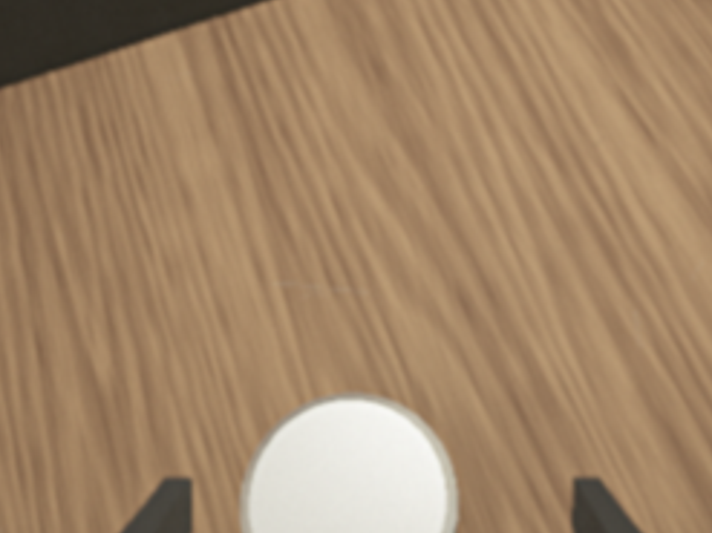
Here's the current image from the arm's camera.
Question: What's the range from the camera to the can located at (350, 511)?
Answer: That's 277 millimetres.

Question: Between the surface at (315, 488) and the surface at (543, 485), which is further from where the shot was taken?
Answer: The surface at (543, 485) is deeper.

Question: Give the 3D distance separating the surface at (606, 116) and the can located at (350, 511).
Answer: About 283 millimetres, straight-line.

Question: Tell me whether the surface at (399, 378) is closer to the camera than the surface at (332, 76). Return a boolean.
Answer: True

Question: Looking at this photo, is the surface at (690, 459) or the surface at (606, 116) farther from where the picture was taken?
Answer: the surface at (606, 116)

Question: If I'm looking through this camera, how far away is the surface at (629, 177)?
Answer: Looks like 440 millimetres.

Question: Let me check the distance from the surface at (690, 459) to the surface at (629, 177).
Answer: Best guess: 151 millimetres.

